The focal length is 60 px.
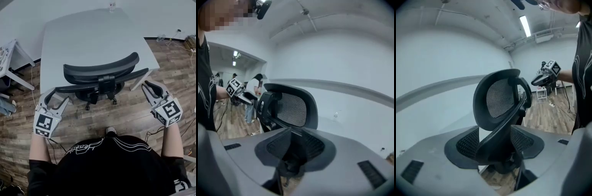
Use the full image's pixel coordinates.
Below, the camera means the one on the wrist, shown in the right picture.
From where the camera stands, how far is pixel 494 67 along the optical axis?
1.67m

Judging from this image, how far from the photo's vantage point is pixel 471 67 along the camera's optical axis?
1.10 metres

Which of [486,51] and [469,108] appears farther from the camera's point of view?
[486,51]

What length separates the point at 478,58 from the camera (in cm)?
125.3

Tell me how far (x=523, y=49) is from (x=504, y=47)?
1.11 m

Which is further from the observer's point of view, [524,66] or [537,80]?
[524,66]

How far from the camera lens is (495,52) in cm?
181.0

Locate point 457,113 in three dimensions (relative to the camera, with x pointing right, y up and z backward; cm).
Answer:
(-65.7, -28.7, -92.3)

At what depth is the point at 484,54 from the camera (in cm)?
140.5

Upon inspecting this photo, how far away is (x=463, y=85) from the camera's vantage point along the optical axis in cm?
104.8

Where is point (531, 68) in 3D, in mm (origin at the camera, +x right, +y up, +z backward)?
(2085, 1603, -2667)

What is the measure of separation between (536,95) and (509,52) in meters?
2.98

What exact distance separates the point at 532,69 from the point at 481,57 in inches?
111.48

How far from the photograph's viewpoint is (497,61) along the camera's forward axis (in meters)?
1.88

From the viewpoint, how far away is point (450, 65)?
78.8cm

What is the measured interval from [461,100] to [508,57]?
309.4 cm

